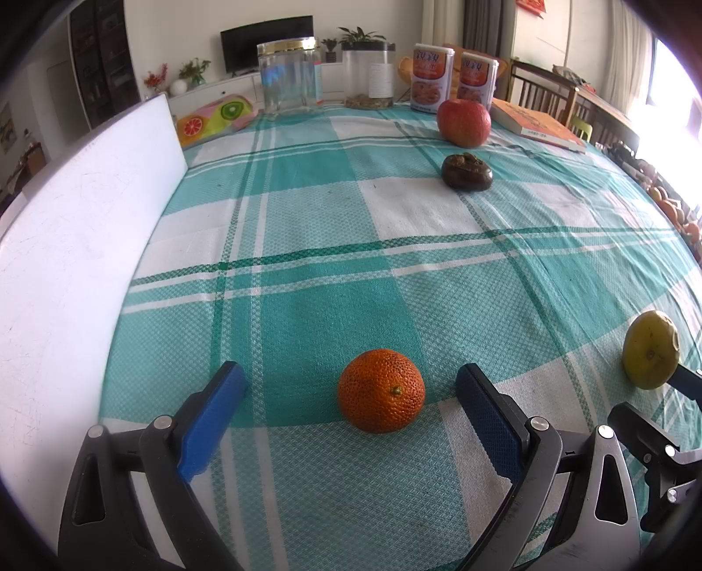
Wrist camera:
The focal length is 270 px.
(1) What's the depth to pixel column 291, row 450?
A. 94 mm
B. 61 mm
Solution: A.
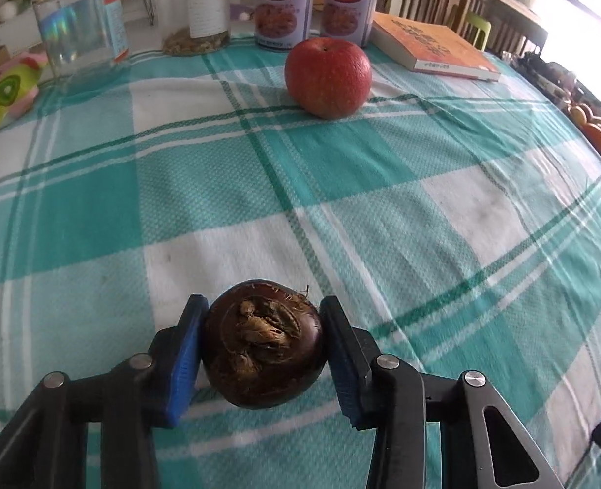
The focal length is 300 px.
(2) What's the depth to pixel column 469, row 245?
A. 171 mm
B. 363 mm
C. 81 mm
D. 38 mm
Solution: A.
